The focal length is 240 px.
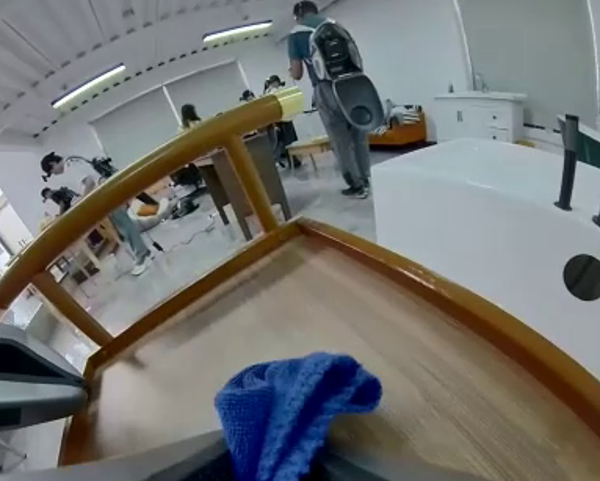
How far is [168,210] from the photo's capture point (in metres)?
4.050

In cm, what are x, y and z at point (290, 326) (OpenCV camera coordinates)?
(-0.6, 5.7, 15.2)

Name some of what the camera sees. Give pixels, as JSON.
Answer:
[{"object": "blue cloth", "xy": [289, 412]}]

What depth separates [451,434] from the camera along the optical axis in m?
0.071

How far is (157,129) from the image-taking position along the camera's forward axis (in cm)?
459.9

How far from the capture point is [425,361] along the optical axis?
0.105 meters

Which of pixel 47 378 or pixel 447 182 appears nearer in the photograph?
pixel 47 378

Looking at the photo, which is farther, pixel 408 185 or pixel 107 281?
pixel 107 281

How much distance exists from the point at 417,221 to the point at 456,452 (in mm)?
801

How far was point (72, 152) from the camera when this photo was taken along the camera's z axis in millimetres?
3752

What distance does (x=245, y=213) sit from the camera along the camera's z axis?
1.954 m

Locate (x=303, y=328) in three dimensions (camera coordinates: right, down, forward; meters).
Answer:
(0.003, 0.056, 0.148)

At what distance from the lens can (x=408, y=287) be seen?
14.9 centimetres

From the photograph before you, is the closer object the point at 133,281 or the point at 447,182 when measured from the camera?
the point at 447,182

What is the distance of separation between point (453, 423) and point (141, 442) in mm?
181

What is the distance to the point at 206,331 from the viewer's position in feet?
0.568

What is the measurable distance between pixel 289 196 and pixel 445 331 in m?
2.871

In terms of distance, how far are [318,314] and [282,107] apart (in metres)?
0.198
